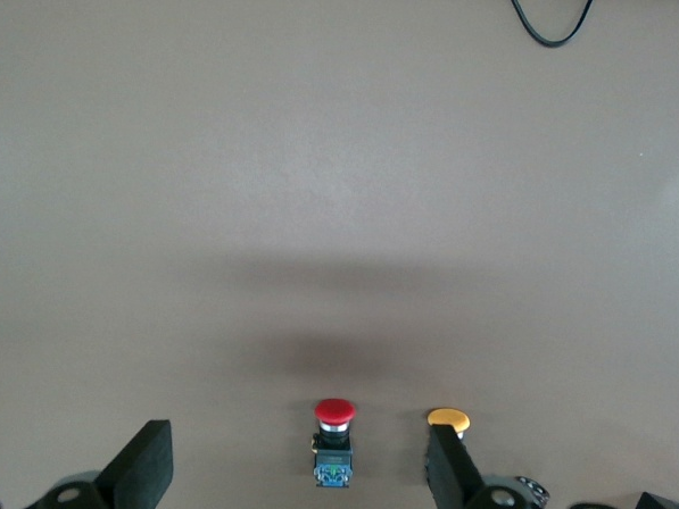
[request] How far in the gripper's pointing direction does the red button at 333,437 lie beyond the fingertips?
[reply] 23.7 cm.
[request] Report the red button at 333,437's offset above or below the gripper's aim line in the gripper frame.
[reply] 12.3 cm down.
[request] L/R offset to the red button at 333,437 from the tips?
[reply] 1.3 cm to the right.
